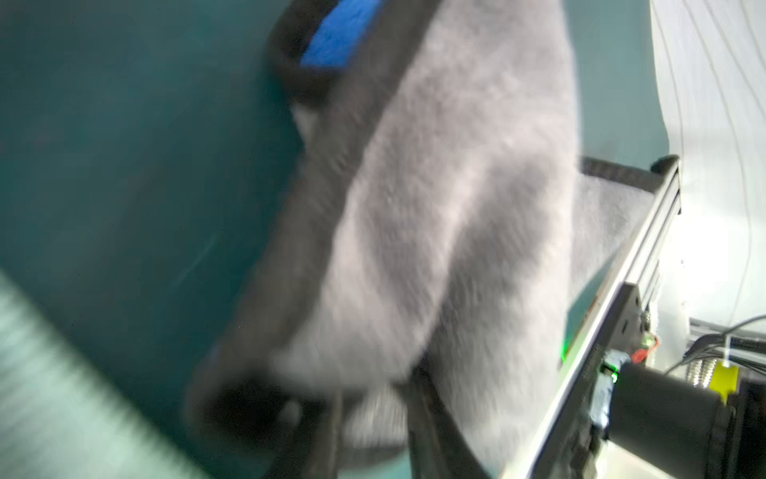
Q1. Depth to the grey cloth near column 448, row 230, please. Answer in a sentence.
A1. The estimated depth of the grey cloth near column 448, row 230 from the camera is 3.0in.

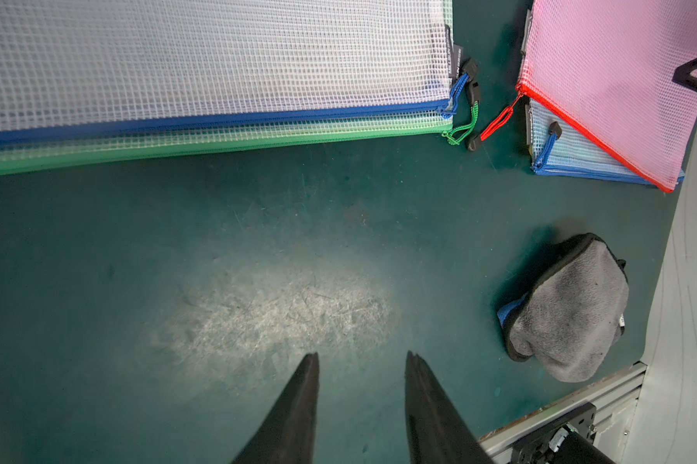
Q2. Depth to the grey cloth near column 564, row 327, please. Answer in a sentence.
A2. The estimated depth of the grey cloth from the camera is 11.1in.

